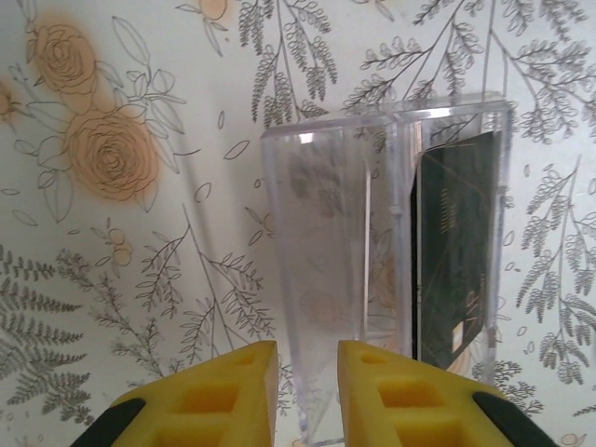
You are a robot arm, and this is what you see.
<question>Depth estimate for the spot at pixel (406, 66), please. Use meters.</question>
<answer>0.137 m</answer>
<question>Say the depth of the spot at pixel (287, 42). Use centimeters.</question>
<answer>13.8 cm</answer>
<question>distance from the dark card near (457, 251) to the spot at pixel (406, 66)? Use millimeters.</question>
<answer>72 mm</answer>
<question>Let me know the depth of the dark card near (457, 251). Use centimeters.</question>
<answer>12.4 cm</answer>
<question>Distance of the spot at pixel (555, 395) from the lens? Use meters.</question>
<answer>0.178 m</answer>
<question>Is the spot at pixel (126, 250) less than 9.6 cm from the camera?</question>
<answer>no</answer>
